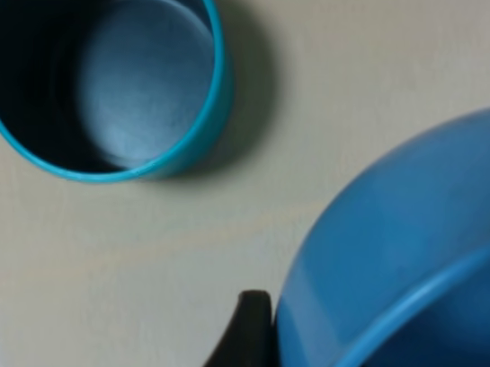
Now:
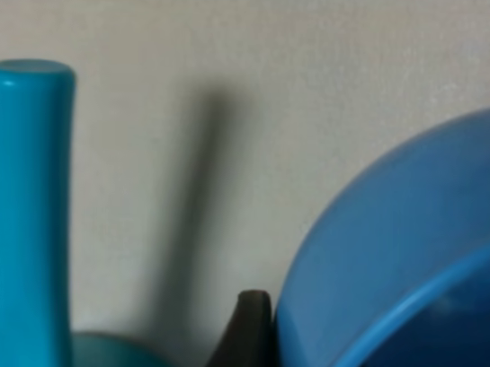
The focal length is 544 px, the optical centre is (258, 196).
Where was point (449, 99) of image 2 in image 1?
out of view
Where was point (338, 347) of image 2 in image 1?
on the gripper
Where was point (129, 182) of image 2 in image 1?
out of view
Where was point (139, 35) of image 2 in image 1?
out of view
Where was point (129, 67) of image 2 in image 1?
out of view
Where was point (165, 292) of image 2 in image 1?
out of view
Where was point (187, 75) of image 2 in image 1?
out of view
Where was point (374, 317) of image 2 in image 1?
on the gripper
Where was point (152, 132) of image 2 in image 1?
out of view
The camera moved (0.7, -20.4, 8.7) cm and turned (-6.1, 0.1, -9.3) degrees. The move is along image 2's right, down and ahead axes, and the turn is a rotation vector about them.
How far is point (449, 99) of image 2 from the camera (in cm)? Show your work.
In image 1: out of view, so can't triangulate
Depth by eye ≈ 18.9 cm
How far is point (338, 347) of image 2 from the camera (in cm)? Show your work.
In image 1: it moves with the camera, so can't triangulate
Depth by eye ≈ 7.3 cm
